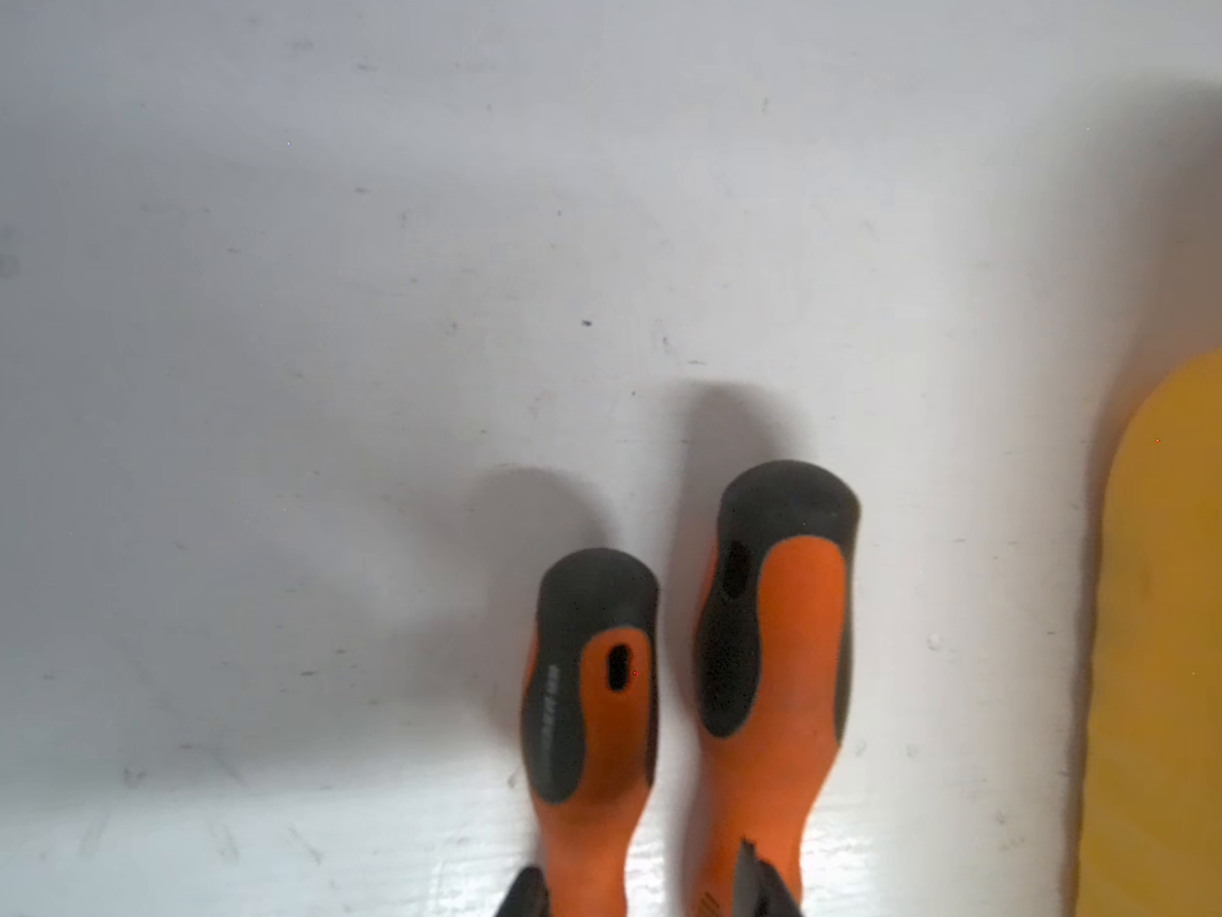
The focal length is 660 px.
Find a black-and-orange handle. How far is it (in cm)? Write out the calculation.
Pixel: (778, 591)
Opposite edges: (699, 737), (838, 744)
Size in the image = √((838 − 699)² + (744 − 737)²) = 139 px
Real size ≈ 2.5 cm
Distance from the camera = focal length × real size / size in the image = 660 × 2.5 / 139 = 11.9 cm
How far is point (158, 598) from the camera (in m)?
0.112
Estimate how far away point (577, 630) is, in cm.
10.5
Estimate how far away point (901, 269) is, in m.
0.144
